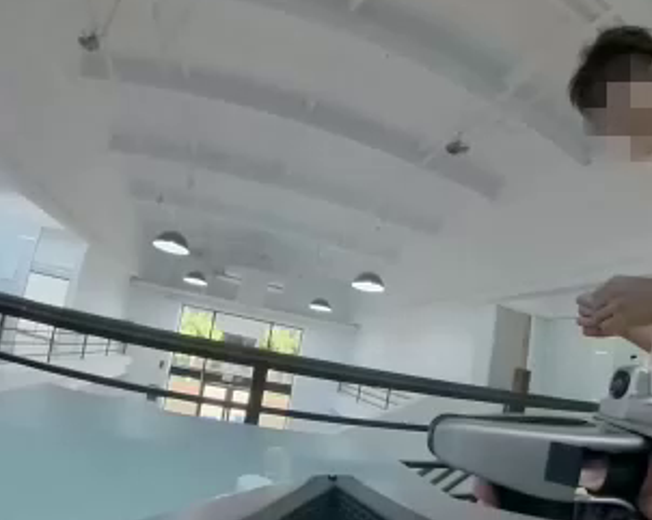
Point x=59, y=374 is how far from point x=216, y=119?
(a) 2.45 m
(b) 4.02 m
(b) 4.02 m
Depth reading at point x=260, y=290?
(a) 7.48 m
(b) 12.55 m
(a) 7.48 m
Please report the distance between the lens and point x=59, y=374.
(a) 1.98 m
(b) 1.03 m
(b) 1.03 m
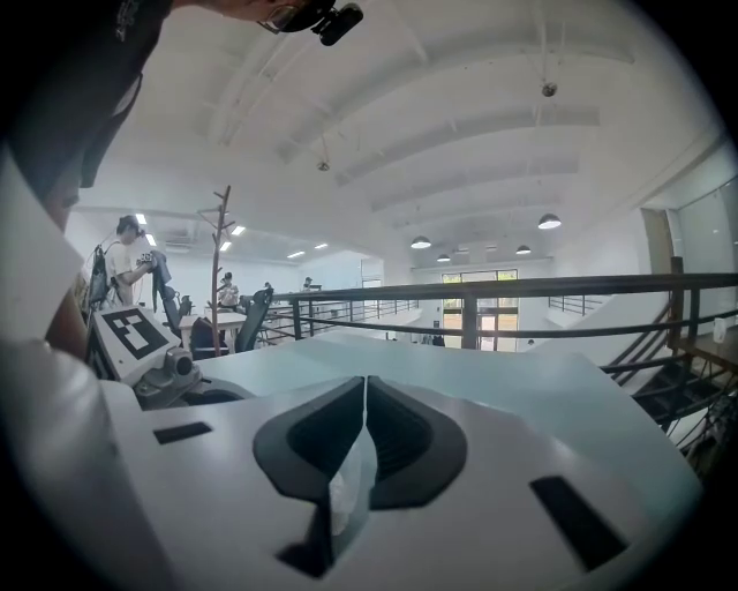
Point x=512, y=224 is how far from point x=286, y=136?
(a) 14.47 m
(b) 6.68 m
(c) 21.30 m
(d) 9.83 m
(b) 6.68 m
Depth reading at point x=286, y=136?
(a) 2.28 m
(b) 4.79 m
(a) 2.28 m
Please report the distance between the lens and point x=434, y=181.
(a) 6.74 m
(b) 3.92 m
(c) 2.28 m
(b) 3.92 m
